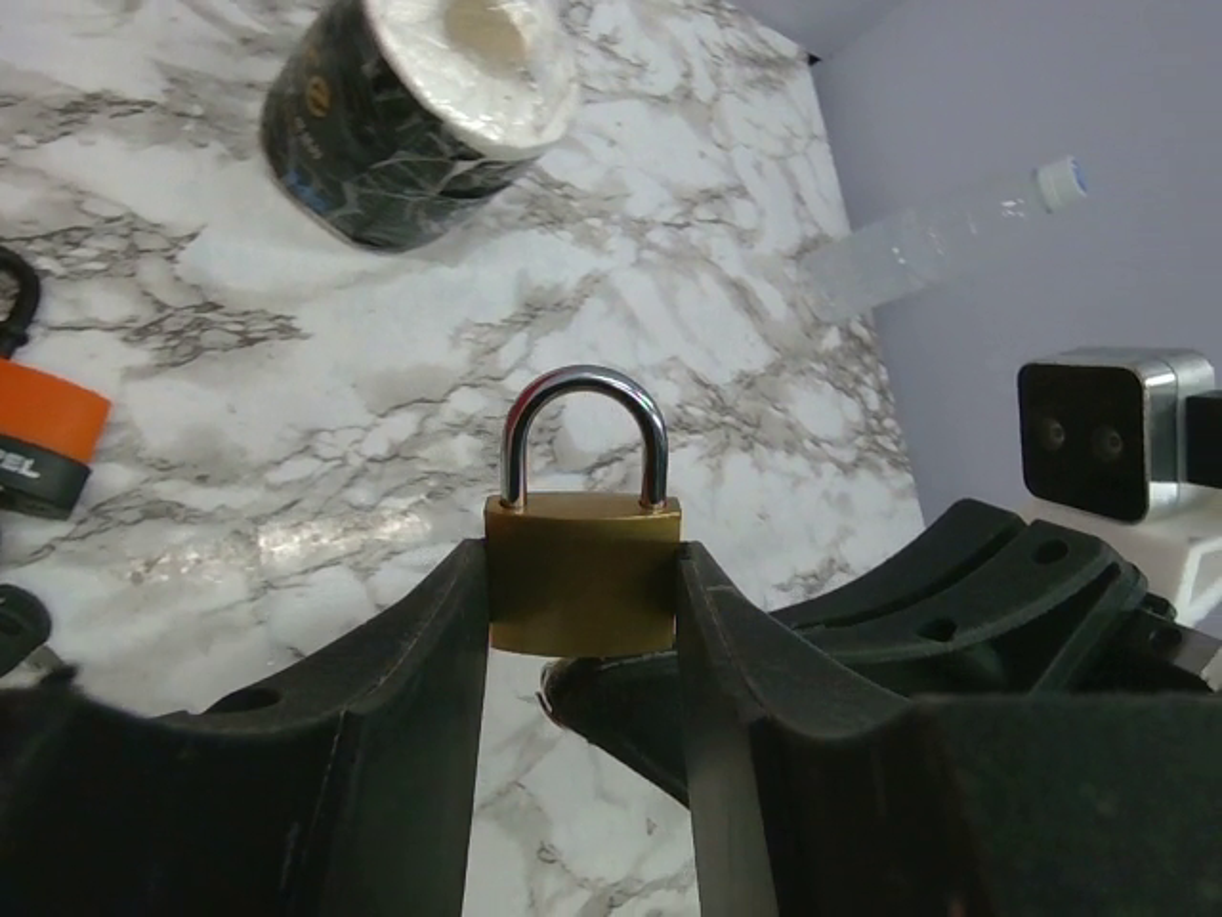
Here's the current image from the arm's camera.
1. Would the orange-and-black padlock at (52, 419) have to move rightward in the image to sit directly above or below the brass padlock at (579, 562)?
Yes.
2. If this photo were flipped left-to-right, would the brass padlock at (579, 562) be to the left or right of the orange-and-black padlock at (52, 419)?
Left.
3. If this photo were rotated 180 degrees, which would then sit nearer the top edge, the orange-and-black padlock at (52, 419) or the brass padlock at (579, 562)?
The brass padlock.
